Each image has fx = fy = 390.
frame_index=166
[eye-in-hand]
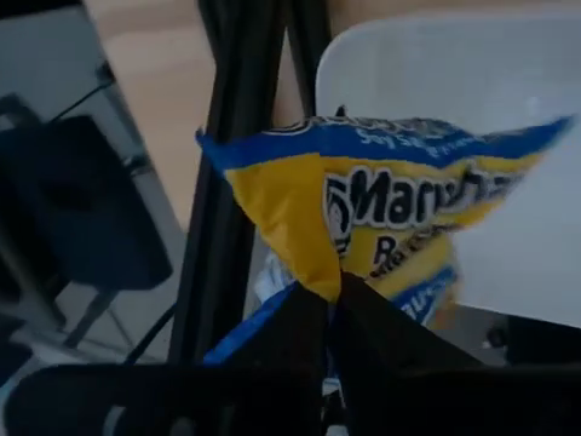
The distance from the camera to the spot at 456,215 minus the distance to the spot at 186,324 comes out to -3.3 cm.
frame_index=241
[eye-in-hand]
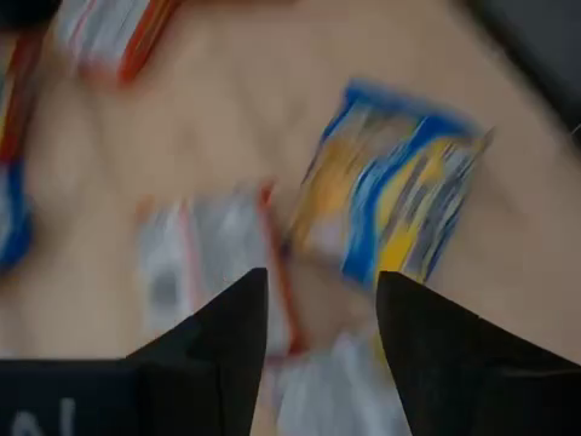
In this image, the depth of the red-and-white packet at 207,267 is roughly 27.3 cm.
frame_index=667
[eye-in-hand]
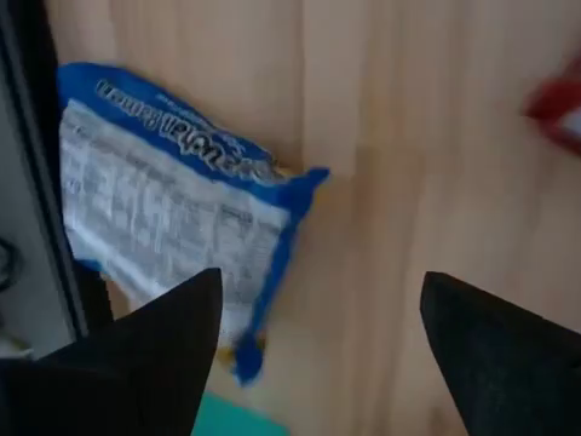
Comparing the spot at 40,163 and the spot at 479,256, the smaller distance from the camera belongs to the spot at 479,256.
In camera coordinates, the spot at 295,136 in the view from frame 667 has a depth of 14.9 cm.
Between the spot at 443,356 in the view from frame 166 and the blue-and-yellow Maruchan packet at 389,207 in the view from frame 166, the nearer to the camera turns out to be the spot at 443,356 in the view from frame 166.
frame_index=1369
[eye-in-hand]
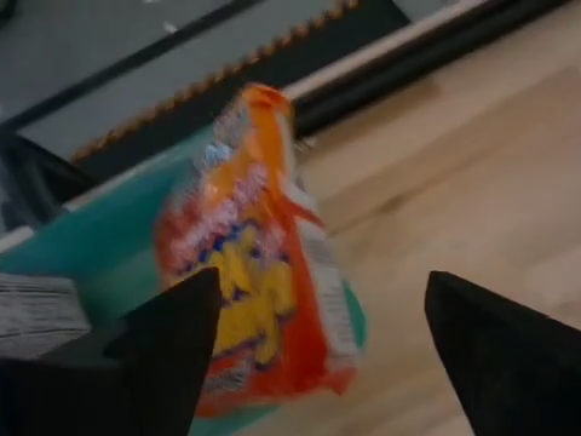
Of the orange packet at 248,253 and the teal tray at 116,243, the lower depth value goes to the orange packet.
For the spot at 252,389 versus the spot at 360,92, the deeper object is the spot at 360,92.
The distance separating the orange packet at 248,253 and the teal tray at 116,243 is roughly 11.0 cm.
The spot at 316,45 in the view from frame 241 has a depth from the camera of 35.4 cm.
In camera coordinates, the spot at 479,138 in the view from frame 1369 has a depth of 22.8 cm.
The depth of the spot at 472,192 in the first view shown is 11.5 cm.
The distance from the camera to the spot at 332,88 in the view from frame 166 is 16.6 cm.
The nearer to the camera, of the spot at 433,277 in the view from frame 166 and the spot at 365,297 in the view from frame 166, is the spot at 365,297 in the view from frame 166.
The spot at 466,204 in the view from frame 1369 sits 21.8 cm from the camera.
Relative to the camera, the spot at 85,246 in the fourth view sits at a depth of 20.0 cm.
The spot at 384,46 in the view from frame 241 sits 33.9 cm from the camera.
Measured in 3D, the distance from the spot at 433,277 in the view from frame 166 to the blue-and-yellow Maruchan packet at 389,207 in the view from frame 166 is 3.5 cm.
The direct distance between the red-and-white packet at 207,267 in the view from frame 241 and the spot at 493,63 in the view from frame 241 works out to 27.3 cm.
